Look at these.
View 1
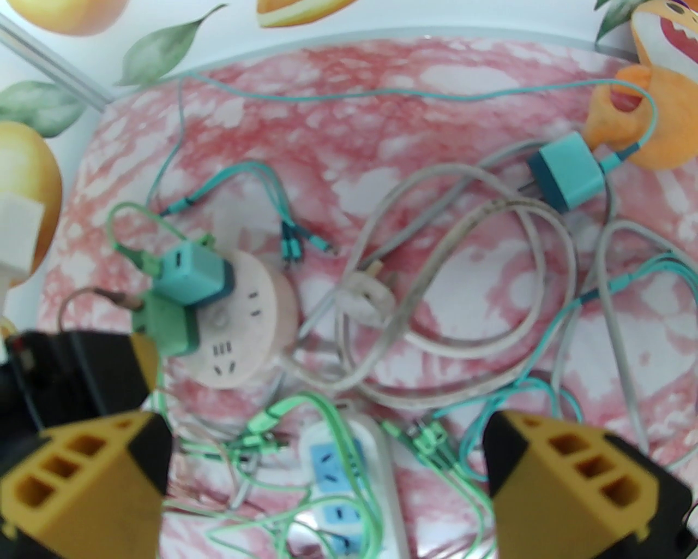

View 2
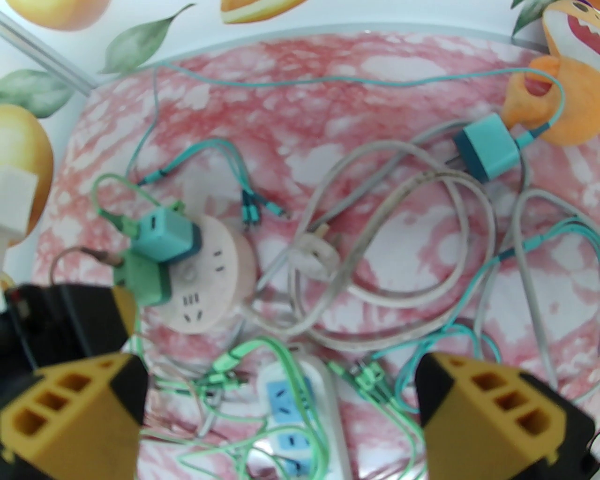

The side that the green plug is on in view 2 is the left.
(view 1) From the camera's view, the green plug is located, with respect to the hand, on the left.
